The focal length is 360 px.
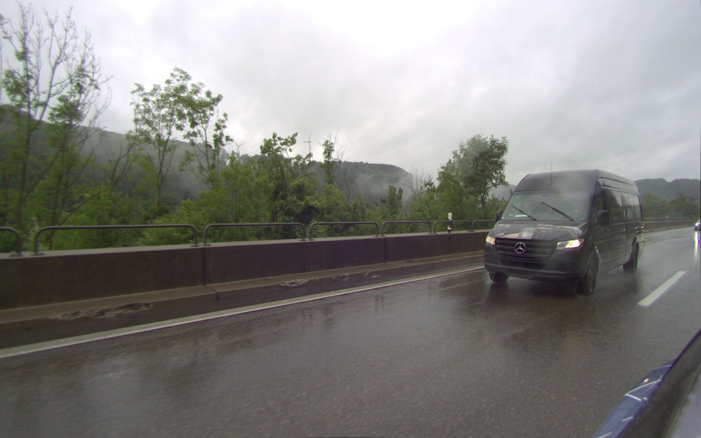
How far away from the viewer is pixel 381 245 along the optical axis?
9.96 metres

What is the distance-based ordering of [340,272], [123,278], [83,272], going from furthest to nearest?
[340,272]
[123,278]
[83,272]

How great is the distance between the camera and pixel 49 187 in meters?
15.2

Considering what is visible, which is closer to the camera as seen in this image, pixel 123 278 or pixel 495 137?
pixel 123 278

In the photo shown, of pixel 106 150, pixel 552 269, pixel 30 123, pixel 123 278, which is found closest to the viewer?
pixel 123 278

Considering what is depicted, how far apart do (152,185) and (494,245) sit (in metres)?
16.1

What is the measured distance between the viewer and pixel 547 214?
30.4 ft

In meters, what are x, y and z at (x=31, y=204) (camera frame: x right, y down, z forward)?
(-12.66, -0.39, 14.58)

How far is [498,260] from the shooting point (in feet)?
25.2

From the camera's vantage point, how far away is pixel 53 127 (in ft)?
46.7

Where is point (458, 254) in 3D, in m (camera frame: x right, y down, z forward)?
(3.84, 1.30, 12.32)

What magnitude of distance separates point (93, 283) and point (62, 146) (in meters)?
12.6

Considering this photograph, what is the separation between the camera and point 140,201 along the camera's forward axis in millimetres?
16113

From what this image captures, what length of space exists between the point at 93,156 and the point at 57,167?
3400mm

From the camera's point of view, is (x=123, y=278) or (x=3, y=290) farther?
(x=123, y=278)

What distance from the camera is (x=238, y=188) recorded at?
12.6 m

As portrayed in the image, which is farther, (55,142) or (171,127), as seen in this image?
(171,127)

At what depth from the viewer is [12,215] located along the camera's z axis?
12644 mm

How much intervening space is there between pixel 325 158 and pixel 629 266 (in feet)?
57.7

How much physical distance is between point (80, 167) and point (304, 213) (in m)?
10.2

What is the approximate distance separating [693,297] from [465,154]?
18.7 meters

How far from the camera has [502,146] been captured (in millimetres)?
23130

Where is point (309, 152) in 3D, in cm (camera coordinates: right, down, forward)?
(-224, -378, 2264)
